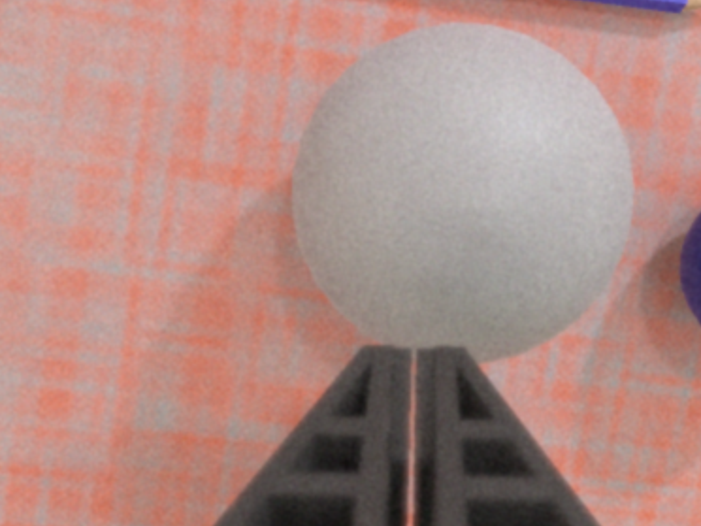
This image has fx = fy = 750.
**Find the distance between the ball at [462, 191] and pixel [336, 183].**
That's roughly 22 millimeters.

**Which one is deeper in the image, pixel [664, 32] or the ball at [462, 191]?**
pixel [664, 32]

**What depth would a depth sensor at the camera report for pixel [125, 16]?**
171 millimeters.

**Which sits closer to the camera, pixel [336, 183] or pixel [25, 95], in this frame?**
Looks like pixel [336, 183].

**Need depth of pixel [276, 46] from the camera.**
The depth is 173 millimeters.

